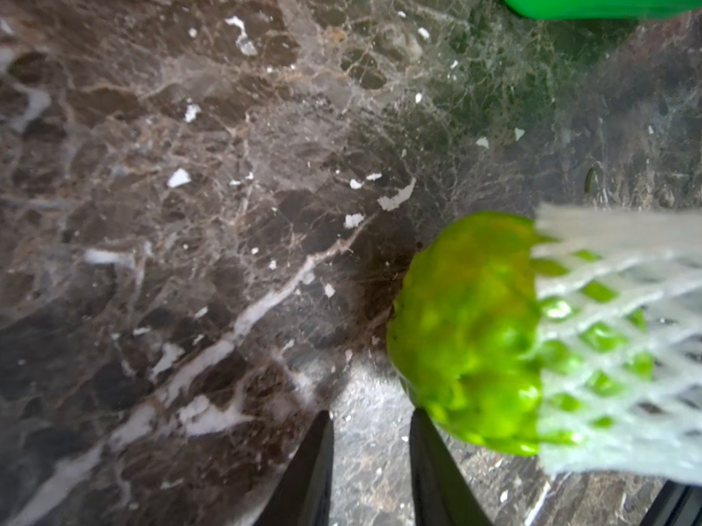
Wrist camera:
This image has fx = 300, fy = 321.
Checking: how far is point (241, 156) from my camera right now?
around 10.3 cm
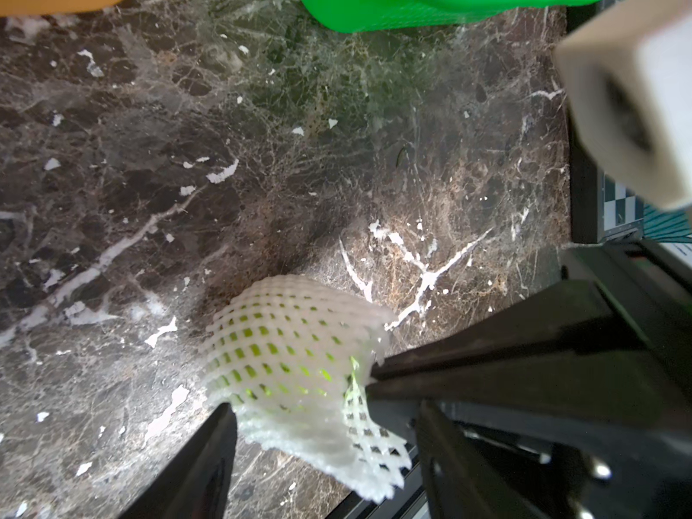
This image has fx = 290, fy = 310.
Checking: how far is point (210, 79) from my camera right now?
around 16.1 cm
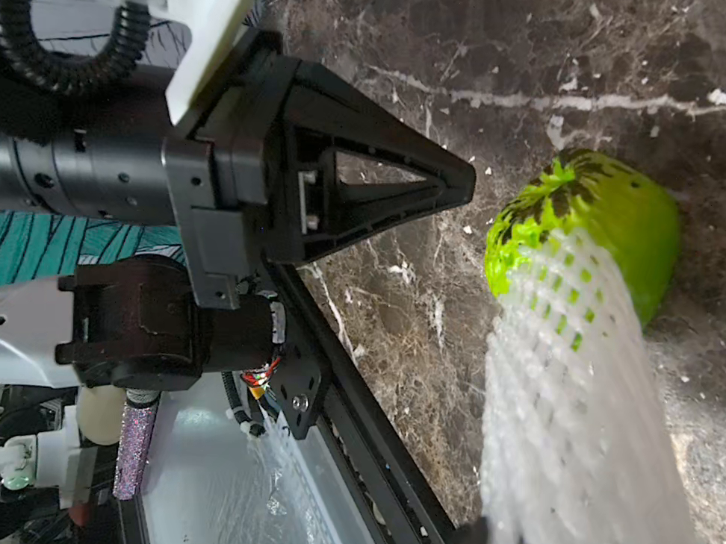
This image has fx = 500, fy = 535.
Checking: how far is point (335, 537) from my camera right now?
around 38.5 cm
